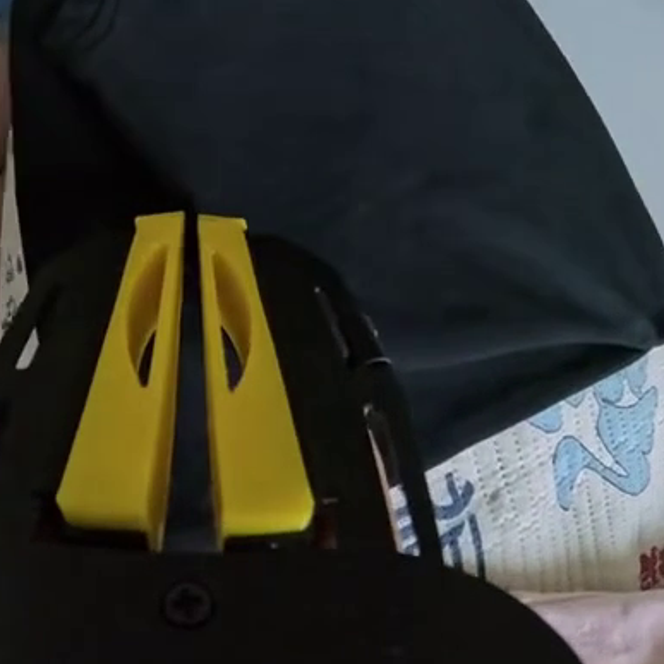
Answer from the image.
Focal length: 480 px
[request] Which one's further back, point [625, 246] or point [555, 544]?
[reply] point [625, 246]
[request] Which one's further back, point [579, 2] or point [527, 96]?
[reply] point [579, 2]
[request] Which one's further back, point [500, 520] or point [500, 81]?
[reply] point [500, 81]
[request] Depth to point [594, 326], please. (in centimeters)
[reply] 45.4
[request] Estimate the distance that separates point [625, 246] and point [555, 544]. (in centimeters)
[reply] 30.7
